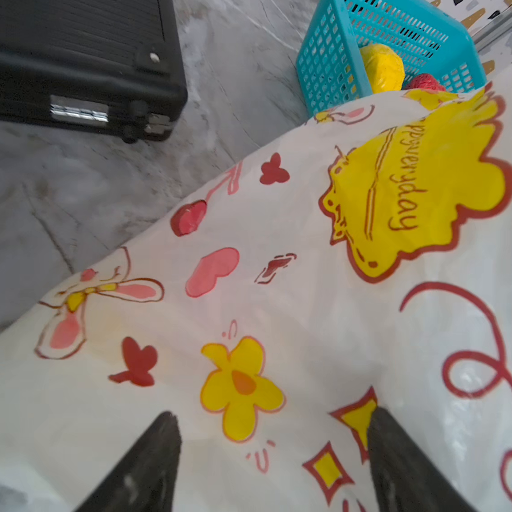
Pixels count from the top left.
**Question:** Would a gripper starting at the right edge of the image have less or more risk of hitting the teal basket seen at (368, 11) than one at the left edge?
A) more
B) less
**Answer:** A) more

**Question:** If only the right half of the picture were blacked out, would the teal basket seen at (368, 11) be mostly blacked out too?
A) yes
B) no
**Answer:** A) yes

